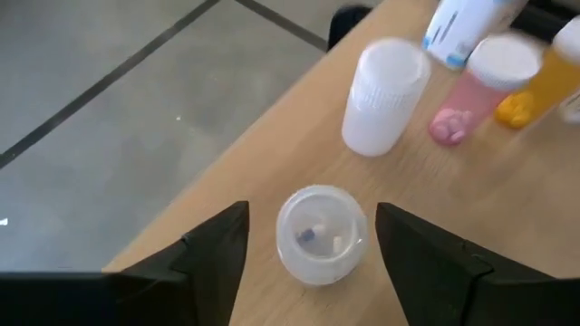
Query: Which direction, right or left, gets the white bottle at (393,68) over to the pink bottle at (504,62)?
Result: Right
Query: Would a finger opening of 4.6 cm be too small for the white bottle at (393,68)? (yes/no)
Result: No
